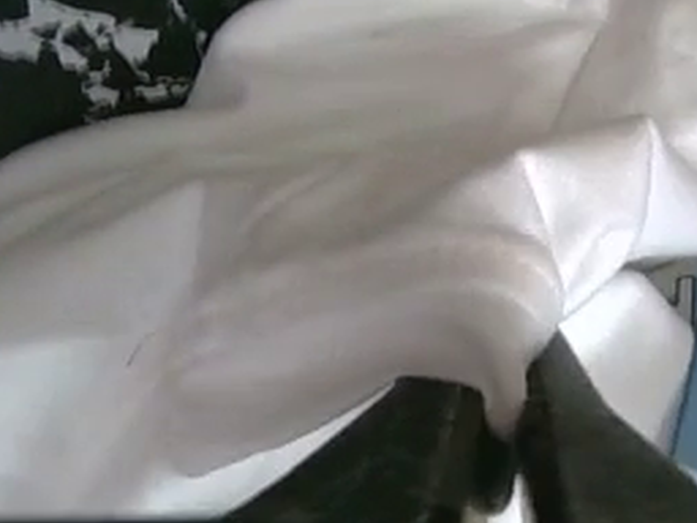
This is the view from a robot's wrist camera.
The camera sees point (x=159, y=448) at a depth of 152mm.
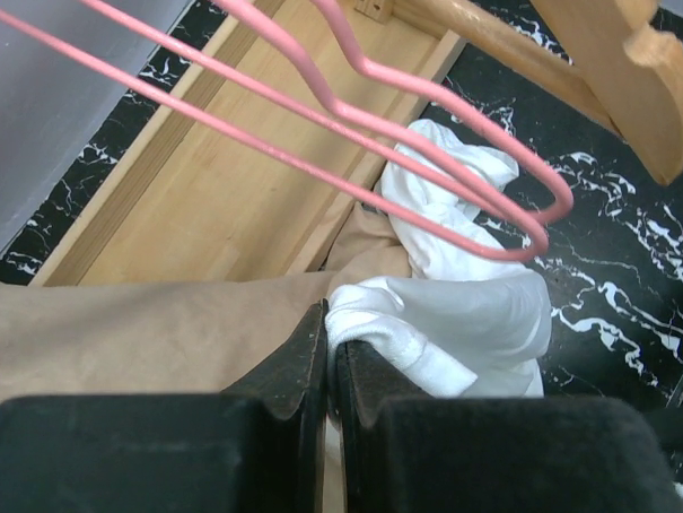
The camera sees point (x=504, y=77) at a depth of 517mm.
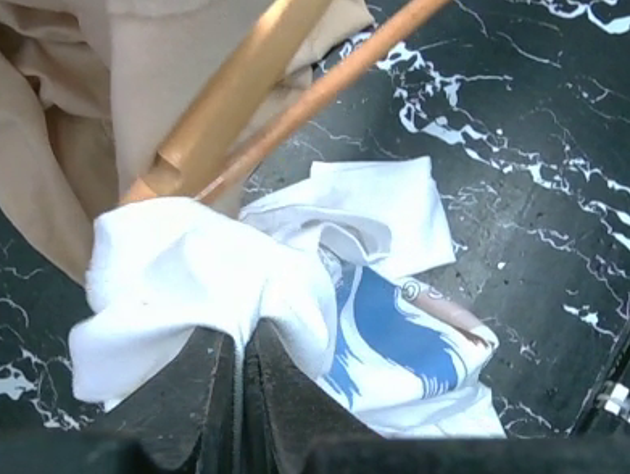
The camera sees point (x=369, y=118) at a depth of 471mm.
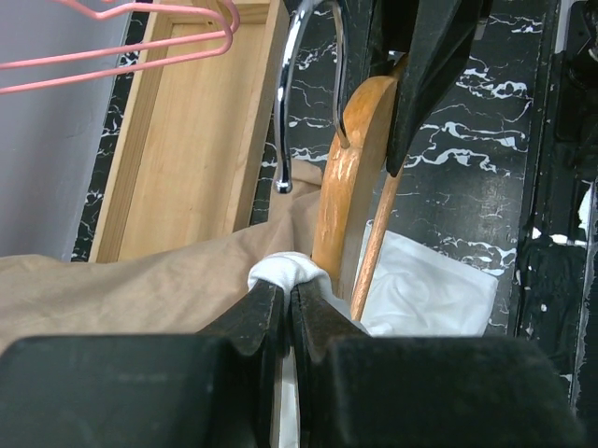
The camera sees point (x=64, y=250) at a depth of 654mm.
